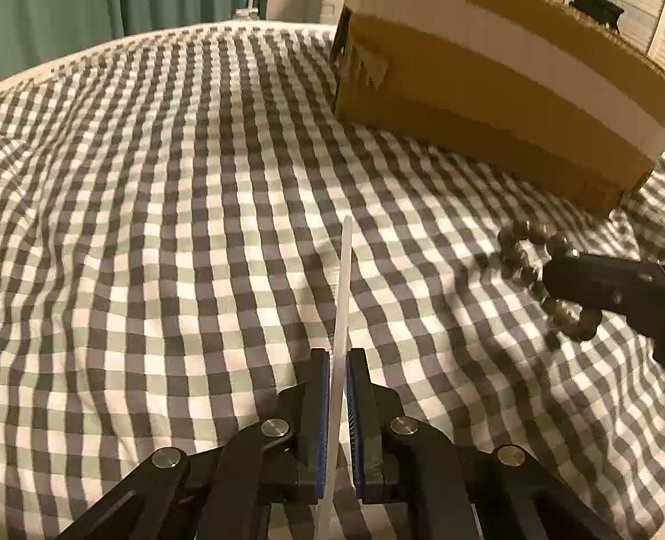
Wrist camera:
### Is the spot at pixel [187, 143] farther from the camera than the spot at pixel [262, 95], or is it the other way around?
the spot at pixel [262, 95]

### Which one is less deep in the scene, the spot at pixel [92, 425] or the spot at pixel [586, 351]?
the spot at pixel [92, 425]

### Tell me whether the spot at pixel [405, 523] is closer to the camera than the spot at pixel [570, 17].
yes

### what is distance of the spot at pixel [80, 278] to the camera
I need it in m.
0.152 m

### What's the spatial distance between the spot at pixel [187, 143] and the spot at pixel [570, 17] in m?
0.278 m

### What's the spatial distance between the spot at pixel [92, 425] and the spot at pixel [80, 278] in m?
0.080 m

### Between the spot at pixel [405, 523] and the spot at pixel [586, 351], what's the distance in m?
0.142 m

